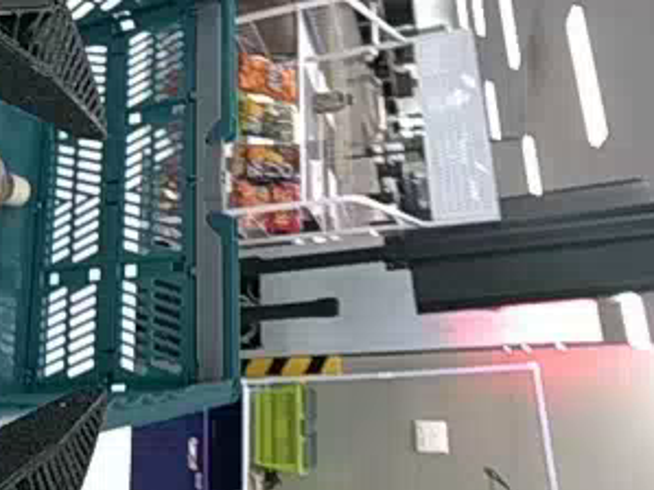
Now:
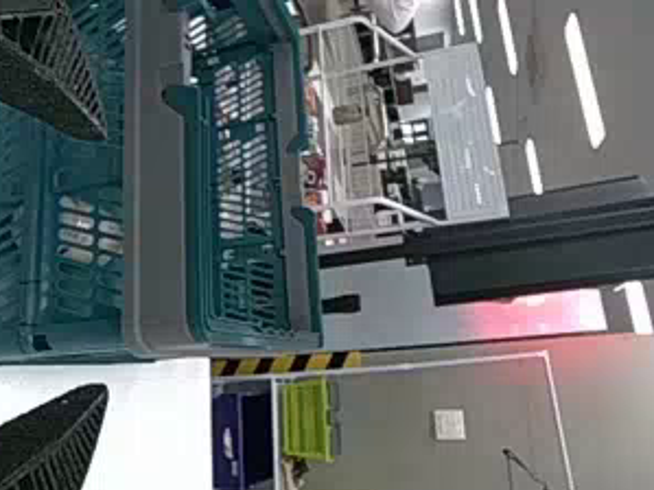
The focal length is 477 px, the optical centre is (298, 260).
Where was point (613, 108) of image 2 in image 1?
[616, 106]
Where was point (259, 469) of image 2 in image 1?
[224, 482]
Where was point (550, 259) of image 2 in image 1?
[543, 268]
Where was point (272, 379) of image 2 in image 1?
[244, 385]
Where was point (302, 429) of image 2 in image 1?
[275, 439]
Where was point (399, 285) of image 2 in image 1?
[380, 290]
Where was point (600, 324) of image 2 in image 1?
[594, 336]
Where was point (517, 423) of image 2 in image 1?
[502, 438]
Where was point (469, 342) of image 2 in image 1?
[455, 349]
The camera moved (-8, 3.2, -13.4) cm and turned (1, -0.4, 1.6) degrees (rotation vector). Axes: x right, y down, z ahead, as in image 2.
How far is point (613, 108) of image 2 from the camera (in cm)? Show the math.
Same point in image 1: (616, 106)
Lens distortion: small
With the camera's turn undone = (616, 106) rotated by (-1, 0.4, -1.6) degrees = (615, 106)
Parallax in x = 615 - 613 = 2 px, too small to triangulate
Estimated depth ≈ 393.5 cm
